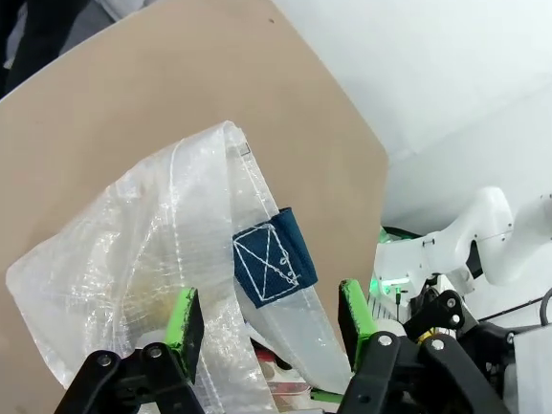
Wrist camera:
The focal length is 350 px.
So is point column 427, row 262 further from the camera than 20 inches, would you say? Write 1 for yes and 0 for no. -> 1
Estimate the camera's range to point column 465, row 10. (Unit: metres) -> 0.968 metres
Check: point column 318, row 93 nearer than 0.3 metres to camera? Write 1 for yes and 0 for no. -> 0
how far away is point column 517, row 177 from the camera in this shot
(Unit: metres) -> 1.351 metres
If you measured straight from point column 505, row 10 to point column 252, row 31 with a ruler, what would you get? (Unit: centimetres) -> 99.8 centimetres
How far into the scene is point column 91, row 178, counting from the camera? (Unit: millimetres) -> 309 millimetres
